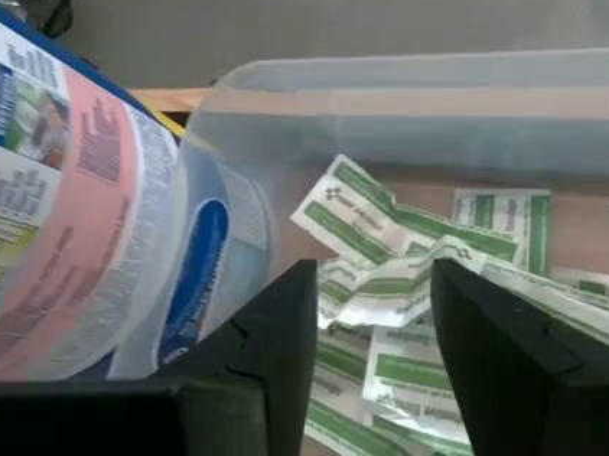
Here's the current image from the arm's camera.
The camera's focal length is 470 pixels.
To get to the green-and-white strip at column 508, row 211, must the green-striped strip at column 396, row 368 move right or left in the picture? right
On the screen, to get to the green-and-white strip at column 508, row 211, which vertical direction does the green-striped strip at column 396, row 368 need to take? up
